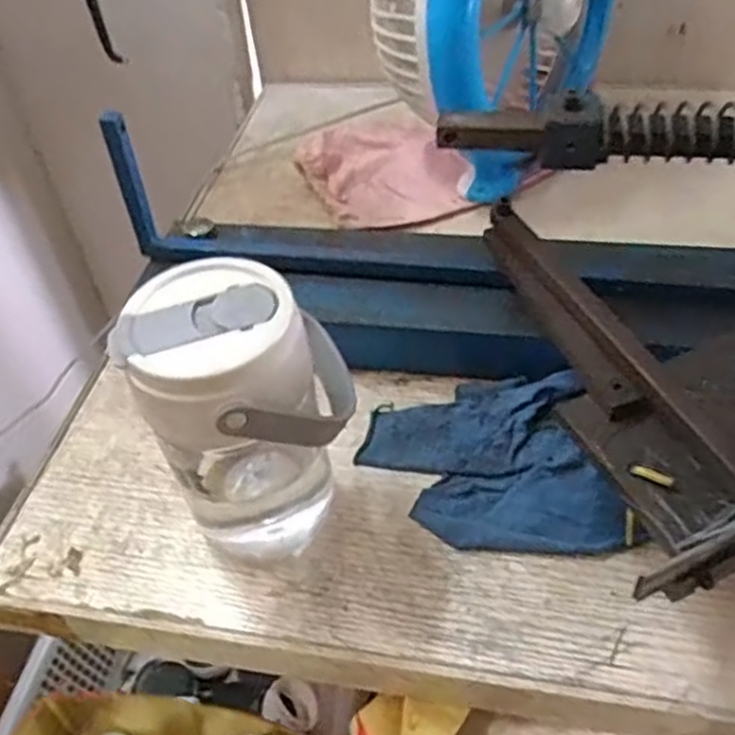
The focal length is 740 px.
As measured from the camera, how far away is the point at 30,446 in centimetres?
100.5

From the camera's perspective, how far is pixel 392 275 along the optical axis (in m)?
0.490

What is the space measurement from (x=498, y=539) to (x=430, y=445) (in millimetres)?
73

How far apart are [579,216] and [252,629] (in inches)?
16.39

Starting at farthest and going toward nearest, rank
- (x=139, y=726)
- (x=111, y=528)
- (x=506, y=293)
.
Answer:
(x=139, y=726)
(x=506, y=293)
(x=111, y=528)

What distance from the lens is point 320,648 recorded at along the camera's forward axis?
0.368m

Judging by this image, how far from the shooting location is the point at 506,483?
420 mm

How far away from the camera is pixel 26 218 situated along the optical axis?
0.960m

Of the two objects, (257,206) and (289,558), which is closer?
(289,558)

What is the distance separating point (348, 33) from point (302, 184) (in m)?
0.220

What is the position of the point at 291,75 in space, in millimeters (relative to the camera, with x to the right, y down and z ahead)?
(-83, -317, 807)

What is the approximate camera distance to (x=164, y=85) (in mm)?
832

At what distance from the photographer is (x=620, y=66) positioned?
2.369 feet

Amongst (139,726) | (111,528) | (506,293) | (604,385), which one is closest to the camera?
(604,385)

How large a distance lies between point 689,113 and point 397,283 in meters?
0.195

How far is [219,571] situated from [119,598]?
5.4 cm

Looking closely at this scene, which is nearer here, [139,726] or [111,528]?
[111,528]

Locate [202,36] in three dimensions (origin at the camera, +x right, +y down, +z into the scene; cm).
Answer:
(-17.2, -34.5, 77.4)

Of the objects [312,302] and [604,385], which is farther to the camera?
[312,302]

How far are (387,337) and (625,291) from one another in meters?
0.149

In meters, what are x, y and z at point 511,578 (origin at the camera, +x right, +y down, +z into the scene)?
(0.076, 0.111, 0.387)

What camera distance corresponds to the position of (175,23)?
767mm

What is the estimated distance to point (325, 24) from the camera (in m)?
0.760
